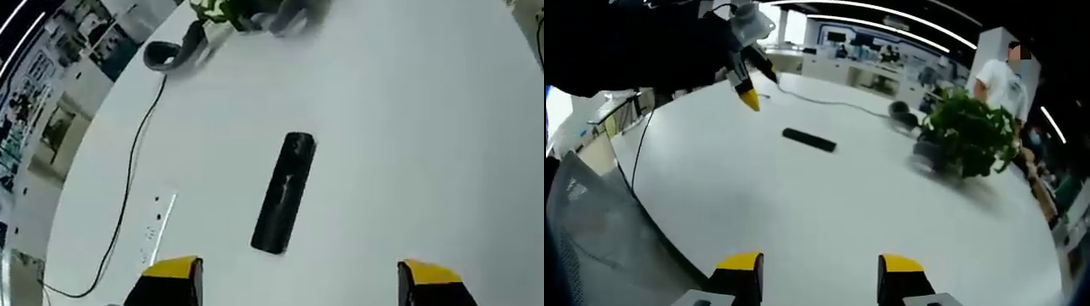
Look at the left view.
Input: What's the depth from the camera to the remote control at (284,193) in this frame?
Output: About 275 millimetres from the camera.
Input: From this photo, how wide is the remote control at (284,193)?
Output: About 41 millimetres across.
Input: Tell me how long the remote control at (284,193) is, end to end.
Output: 148 millimetres, roughly.
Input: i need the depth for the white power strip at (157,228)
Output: I'd estimate 307 millimetres.
